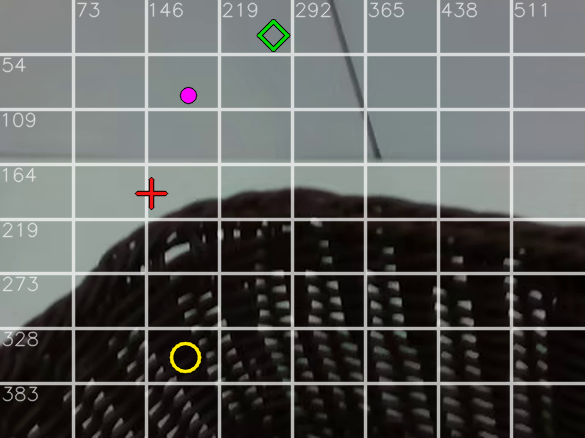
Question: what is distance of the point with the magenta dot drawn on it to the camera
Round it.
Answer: about 52 cm

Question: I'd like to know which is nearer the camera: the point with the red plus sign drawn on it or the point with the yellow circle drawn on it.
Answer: the point with the yellow circle drawn on it

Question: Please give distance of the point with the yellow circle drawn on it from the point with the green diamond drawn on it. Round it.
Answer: about 18 cm

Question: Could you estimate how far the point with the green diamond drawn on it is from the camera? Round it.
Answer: about 47 cm

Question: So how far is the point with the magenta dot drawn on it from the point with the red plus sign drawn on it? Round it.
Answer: about 6 cm

